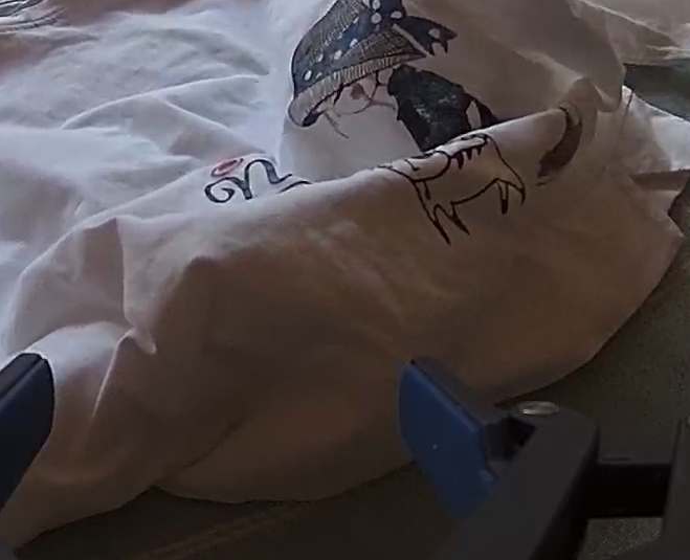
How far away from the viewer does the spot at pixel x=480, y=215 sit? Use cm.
about 25.2 centimeters
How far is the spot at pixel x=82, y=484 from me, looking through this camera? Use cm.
about 22.5 centimeters
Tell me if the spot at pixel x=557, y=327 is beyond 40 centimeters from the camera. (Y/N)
N
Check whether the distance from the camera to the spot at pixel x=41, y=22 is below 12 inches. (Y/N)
N
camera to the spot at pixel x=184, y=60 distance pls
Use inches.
about 16.1 inches
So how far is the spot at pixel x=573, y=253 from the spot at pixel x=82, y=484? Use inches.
about 7.7 inches
